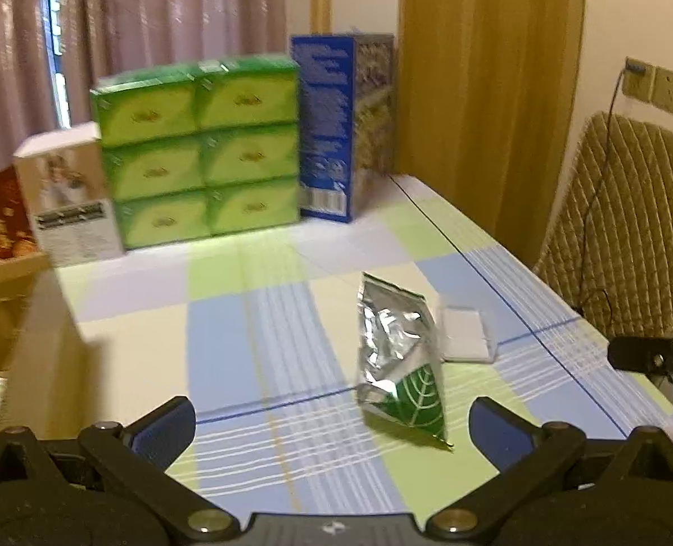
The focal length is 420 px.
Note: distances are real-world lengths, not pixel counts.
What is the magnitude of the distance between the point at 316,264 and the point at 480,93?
521mm

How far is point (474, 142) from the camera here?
0.809m

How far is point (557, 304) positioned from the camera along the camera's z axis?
0.467 meters

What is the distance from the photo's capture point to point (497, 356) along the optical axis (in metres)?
0.397

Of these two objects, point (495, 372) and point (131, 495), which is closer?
point (131, 495)

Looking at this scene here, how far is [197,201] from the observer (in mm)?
545

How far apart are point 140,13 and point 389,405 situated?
1.389m

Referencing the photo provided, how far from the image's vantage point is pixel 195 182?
1.735 ft

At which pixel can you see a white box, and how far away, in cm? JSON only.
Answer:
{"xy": [69, 195], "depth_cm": 46.7}

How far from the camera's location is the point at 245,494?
0.271 m

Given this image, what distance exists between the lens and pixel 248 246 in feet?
1.847

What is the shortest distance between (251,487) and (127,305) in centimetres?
28.1

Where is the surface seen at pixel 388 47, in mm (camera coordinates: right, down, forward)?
(86, -376, 621)

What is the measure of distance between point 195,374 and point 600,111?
0.920 metres

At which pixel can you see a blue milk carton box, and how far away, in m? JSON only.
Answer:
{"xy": [342, 124], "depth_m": 0.542}

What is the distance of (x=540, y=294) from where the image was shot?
19.03 inches

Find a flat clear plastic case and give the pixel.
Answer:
(465,332)

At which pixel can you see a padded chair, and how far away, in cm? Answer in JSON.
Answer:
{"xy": [640, 228], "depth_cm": 68.9}

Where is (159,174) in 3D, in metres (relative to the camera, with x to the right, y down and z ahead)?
(-0.231, -0.131, 0.504)

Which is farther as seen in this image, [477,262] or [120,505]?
[477,262]

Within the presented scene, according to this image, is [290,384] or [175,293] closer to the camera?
[290,384]
